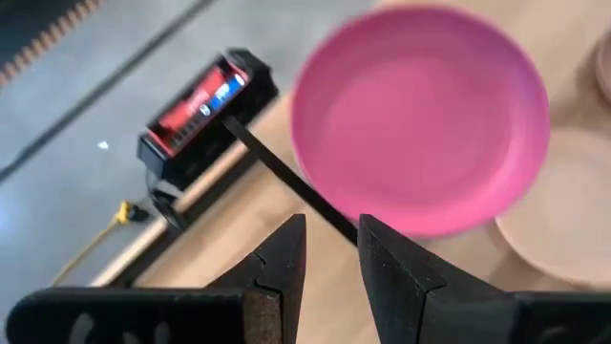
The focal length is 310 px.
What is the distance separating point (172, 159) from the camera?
100.7 centimetres

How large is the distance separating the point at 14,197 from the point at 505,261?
6.627ft

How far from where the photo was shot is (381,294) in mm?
83

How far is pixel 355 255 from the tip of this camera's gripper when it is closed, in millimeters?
305

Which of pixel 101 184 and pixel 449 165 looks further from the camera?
pixel 101 184

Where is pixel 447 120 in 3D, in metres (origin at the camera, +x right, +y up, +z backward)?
(0.117, 0.045, -0.257)

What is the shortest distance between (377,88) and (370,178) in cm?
8.0

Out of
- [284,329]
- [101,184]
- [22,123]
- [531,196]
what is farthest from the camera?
[22,123]

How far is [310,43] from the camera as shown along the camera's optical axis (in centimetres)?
154.4

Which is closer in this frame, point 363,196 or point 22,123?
point 363,196

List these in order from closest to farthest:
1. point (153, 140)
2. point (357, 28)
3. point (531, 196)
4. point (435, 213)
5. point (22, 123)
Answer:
point (435, 213) → point (357, 28) → point (531, 196) → point (153, 140) → point (22, 123)

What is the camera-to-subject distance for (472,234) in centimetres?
38.7

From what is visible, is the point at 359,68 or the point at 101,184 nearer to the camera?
the point at 359,68

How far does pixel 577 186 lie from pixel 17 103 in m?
2.35

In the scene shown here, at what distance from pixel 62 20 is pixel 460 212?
241.8cm

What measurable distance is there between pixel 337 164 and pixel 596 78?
0.43 m

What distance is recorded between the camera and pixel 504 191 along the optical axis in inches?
8.91

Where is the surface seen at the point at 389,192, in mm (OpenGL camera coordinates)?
(65, -14, -247)

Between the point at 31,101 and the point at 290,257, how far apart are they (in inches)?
87.72

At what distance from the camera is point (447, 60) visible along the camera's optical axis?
266mm

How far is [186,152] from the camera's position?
3.406 ft

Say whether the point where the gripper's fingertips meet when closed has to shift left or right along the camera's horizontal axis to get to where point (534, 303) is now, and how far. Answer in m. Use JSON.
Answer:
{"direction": "right", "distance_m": 0.017}

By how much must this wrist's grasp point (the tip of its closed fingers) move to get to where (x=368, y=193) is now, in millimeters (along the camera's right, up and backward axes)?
(39, 4, -139)

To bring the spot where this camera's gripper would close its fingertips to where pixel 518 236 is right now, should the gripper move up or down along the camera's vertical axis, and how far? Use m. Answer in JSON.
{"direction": "down", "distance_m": 0.057}

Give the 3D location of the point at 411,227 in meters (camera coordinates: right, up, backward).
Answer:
(0.078, -0.039, -0.229)

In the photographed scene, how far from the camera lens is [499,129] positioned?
0.24m

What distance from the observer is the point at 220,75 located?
1054mm
